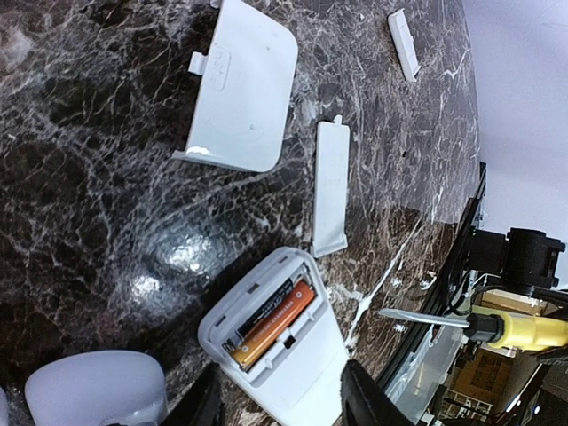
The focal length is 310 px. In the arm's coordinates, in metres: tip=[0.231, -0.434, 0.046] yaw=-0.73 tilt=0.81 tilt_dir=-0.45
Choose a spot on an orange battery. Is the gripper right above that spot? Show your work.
Orange battery: at (264, 333)
Where the gripper would land: (254, 356)
Error right in the image ≈ 0.007 m
Error up in the image ≈ 0.007 m
Image right, in the arm's axes = (cos(yaw), sin(yaw)) = (cos(-0.73), sin(-0.73)) = (0.745, -0.667)
Image up, in the arm's axes = (-sin(yaw), cos(yaw)) = (0.667, 0.745)
Move = error right * image right + error up * image up = 0.007 * (0.745, -0.667) + 0.007 * (0.667, 0.745) = (0.010, 0.001) m
Target = tip + move = (0.231, -0.434) + (0.010, 0.001) = (0.241, -0.433) m
Distance to move = sqrt(0.010^2 + 0.001^2) = 0.010 m
Lined up (within 0.02 m)? 0.010 < 0.02, so yes
